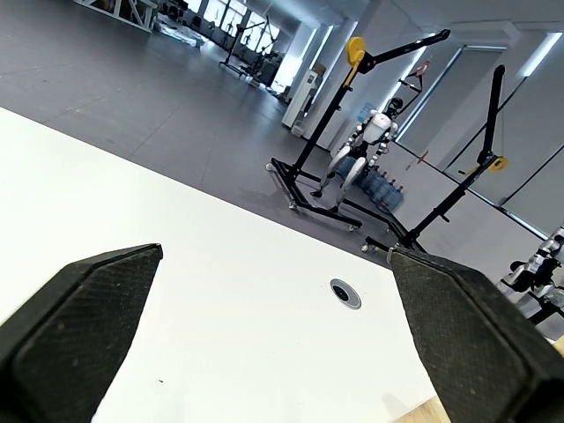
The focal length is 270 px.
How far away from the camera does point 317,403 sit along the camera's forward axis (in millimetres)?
254

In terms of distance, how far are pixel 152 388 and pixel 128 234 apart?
16.8 cm

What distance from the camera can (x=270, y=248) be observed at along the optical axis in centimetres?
41.7

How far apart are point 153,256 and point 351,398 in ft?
0.892

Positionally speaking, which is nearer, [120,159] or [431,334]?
[431,334]

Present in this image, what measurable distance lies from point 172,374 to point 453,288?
215 mm

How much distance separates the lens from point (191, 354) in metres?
0.229

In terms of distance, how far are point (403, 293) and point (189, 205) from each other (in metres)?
0.361

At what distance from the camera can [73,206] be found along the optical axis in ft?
0.948

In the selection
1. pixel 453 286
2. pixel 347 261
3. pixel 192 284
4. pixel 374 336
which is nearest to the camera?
pixel 453 286

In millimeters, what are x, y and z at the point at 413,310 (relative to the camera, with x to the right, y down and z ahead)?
(40, 24, 82)

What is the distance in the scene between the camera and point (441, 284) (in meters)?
0.070

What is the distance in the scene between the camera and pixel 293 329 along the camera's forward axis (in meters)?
0.312

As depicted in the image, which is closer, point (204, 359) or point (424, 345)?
point (424, 345)

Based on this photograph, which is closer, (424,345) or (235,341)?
(424,345)

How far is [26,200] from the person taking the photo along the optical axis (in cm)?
26.4

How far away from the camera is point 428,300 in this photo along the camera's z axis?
0.245ft

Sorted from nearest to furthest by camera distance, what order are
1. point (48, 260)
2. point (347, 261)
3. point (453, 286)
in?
point (453, 286) → point (48, 260) → point (347, 261)

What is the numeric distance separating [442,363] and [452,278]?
0.022 metres

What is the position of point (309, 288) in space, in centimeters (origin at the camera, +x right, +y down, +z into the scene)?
(4.1, 8.4, 39.0)

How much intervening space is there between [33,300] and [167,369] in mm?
185

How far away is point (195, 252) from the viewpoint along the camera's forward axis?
328 millimetres

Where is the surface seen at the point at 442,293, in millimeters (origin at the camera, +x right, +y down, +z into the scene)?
(41, 16, 69)
